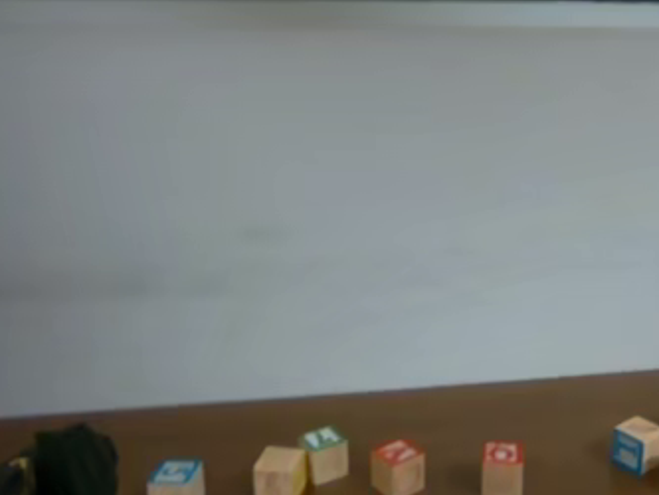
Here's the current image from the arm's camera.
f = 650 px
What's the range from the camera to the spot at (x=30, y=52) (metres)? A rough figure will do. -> Its depth is about 0.58 metres.
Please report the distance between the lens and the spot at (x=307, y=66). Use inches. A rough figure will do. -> I'd say 23 inches.
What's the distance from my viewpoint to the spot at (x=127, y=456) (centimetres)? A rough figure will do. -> I'd say 57 centimetres.
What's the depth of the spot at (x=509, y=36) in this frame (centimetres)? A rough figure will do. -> 58 centimetres or so.
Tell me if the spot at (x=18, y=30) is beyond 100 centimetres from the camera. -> No.
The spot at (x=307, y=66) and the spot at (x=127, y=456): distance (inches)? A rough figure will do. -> Close to 14 inches.
